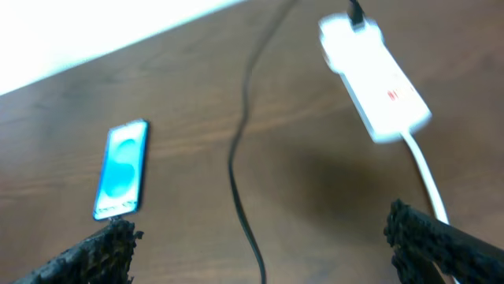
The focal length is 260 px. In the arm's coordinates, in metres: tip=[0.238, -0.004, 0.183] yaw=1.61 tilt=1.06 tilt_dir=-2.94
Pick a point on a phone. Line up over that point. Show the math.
Phone: pixel (118, 194)
Spot straight below the gripper: below the picture
Offset right in the picture ≈ -0.251 m
Offset up in the picture ≈ 0.118 m
Picture right, in the arm's axes = (cos(yaw), sin(yaw)) = (cos(1.61), sin(1.61)) = (-0.039, 0.999)
Picture up, in the arm's axes = (-sin(yaw), cos(yaw)) = (-0.999, -0.039)
Move = offset right * picture right + offset up * picture up = -0.251 * (-0.039, 0.999) + 0.118 * (-0.999, -0.039) = (-0.108, -0.255) m
New position = tip + move = (0.238, -0.004) + (-0.108, -0.255) = (0.130, -0.259) m
Length of the move = sqrt((-0.108)^2 + (-0.255)^2) = 0.277 m
Lined up already (within 0.02 m)? 0.277 >= 0.02, so no
